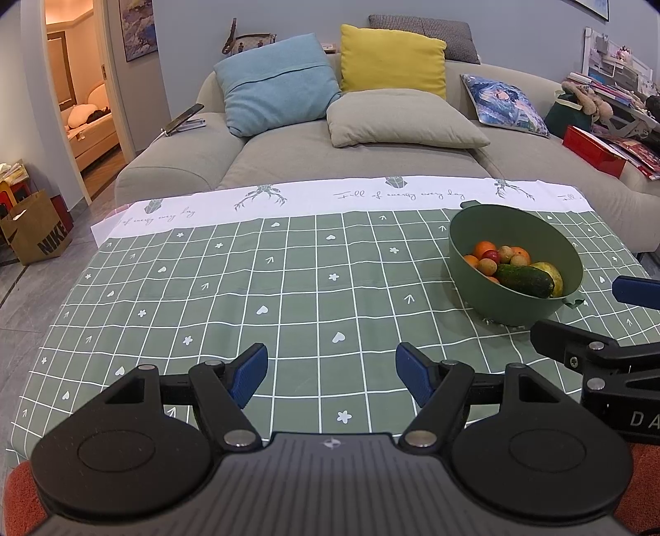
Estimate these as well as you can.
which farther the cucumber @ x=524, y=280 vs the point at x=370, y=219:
point at x=370, y=219
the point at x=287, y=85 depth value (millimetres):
958
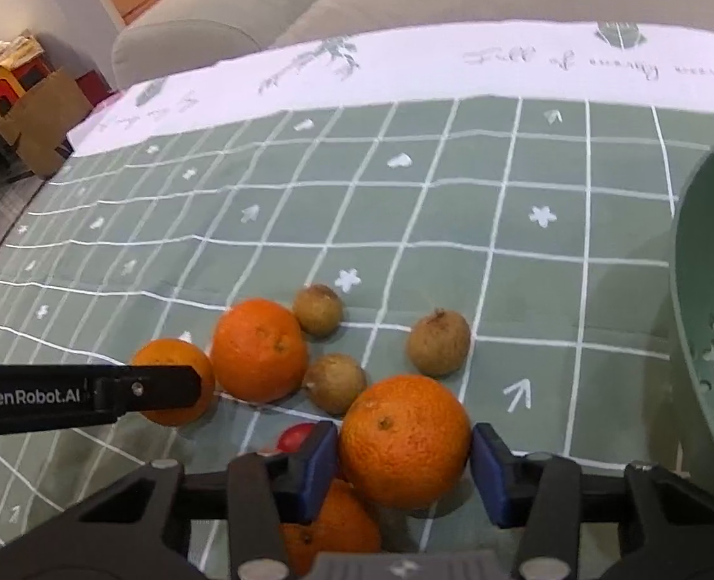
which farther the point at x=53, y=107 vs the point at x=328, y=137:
point at x=53, y=107
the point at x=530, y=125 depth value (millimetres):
285
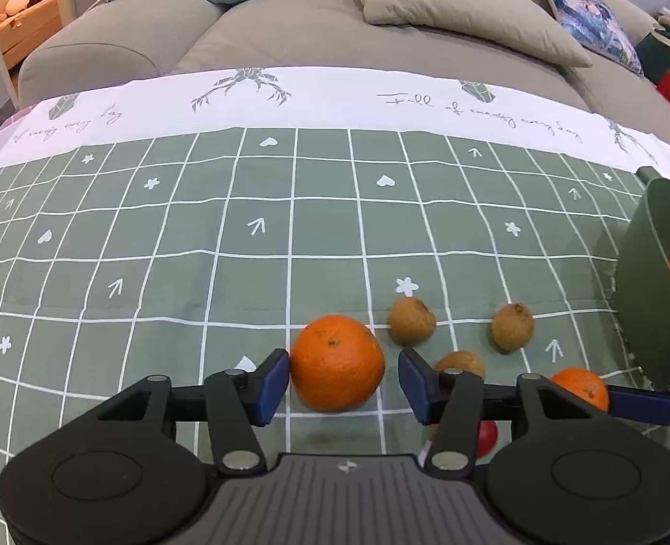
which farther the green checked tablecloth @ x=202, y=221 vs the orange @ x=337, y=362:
green checked tablecloth
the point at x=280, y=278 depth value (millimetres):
214
